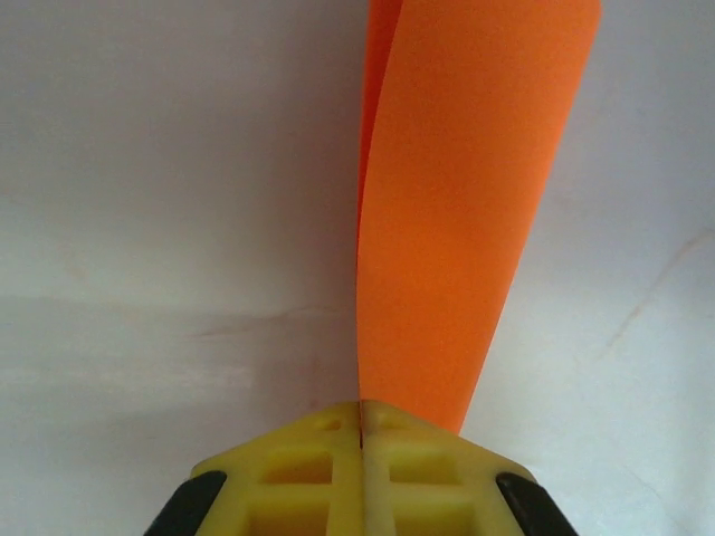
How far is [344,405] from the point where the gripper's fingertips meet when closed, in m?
0.01

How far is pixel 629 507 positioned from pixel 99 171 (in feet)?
0.90

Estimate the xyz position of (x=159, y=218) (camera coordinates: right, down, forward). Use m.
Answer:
(-0.054, -0.014, 0.120)

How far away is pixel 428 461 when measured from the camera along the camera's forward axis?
72 mm

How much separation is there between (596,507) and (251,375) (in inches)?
7.35

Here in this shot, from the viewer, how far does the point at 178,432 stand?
138 millimetres

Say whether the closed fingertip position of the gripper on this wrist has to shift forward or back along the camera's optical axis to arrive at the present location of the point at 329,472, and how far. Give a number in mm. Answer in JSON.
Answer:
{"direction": "back", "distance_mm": 22}

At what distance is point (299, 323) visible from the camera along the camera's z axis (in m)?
0.14

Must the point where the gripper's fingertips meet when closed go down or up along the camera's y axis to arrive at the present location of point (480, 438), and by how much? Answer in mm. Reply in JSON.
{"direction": "down", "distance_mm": 36}

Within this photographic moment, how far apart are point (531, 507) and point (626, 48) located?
159mm

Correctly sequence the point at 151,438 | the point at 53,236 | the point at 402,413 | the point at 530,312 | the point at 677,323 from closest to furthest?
the point at 402,413
the point at 53,236
the point at 151,438
the point at 530,312
the point at 677,323

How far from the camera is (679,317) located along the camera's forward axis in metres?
0.20

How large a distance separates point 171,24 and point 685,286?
21.9cm

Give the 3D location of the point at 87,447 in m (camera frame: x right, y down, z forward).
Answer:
(-0.080, 0.054, 0.130)

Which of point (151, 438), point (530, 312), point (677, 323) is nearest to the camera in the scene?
point (151, 438)

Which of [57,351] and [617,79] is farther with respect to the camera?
[617,79]

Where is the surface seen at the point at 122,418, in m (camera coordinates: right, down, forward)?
(-0.070, 0.045, 0.131)

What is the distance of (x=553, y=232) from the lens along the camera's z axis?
16.1 cm

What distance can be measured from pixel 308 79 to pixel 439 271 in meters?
0.07

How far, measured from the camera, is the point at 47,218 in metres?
0.11

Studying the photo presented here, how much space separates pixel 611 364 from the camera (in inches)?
7.46

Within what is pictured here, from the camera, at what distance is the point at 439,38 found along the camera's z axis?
0.11m

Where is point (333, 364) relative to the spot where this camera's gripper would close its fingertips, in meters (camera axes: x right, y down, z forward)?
(-0.009, -0.001, 0.054)

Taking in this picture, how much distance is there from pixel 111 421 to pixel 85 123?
0.09 meters

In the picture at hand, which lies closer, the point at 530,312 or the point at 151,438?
the point at 151,438

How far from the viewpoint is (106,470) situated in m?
0.13
